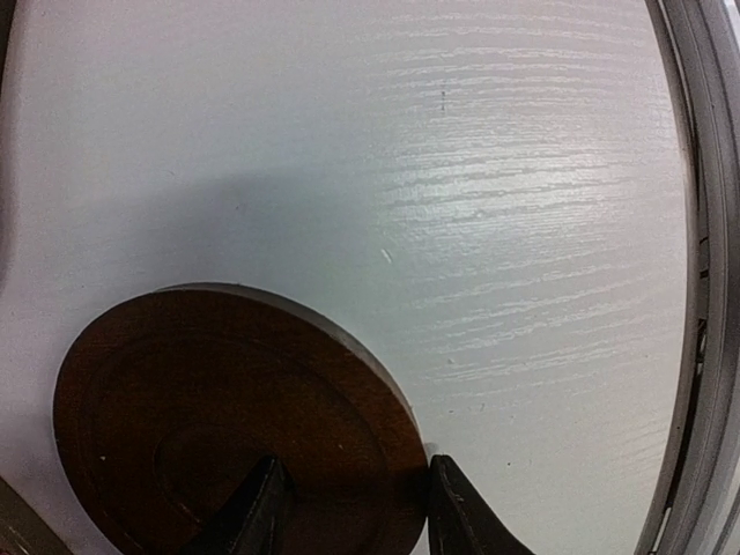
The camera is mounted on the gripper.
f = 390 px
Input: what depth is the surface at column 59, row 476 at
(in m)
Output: Approx. 0.098 metres.
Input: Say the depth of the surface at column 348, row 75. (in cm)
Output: Approx. 8.5 centimetres.
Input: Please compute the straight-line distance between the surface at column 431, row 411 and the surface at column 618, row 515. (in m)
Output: Approx. 0.091 metres.
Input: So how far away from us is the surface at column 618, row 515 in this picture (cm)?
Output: Approx. 10.1 centimetres.
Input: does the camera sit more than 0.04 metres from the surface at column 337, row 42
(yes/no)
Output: Yes.
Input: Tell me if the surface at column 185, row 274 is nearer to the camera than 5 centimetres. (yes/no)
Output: No.
